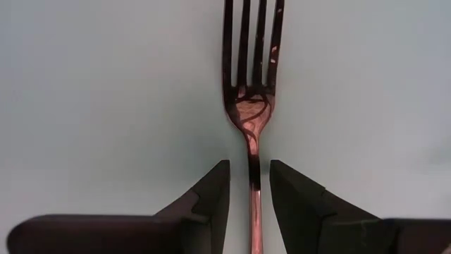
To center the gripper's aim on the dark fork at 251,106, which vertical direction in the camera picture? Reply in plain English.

Shift up, then it points at the dark fork at 251,106.

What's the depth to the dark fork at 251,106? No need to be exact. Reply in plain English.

Close to 0.10m.

